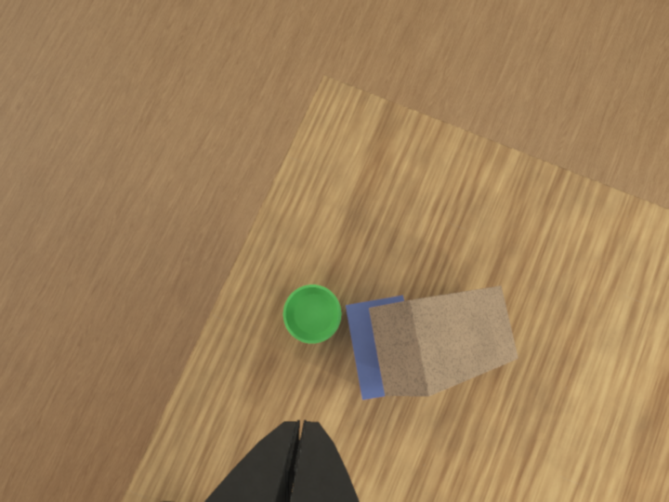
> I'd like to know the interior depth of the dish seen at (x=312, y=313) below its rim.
1.7 centimetres
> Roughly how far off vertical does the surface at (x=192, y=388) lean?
90 deg
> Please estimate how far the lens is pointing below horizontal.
81 deg
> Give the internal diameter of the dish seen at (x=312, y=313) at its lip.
5.7 centimetres
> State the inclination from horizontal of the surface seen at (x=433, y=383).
44 deg
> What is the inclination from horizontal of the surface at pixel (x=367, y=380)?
0 deg
